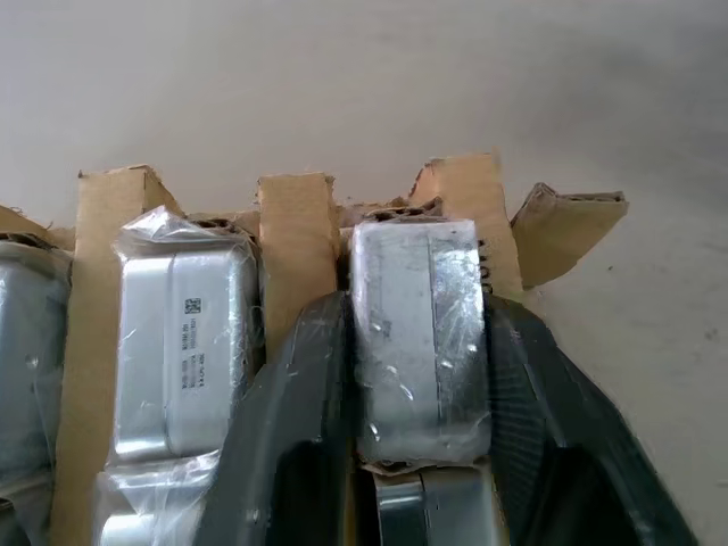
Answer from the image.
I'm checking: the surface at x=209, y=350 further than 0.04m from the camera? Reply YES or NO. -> YES
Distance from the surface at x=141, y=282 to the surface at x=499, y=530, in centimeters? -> The distance is about 8.3cm.
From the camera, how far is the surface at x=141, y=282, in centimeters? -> 8.9cm.
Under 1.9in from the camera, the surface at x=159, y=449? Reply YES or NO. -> NO
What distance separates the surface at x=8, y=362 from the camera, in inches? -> Estimated at 3.3in.
